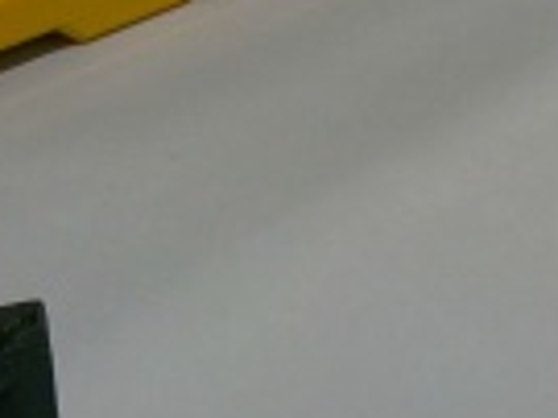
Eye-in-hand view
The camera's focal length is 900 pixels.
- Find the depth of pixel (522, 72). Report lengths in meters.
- 0.307 meters
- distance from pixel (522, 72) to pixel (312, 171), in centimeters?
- 9.5 centimeters
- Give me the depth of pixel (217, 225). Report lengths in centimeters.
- 24.1 centimeters
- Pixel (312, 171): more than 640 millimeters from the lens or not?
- no
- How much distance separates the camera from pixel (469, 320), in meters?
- 0.209 meters
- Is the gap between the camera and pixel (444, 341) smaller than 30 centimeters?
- yes
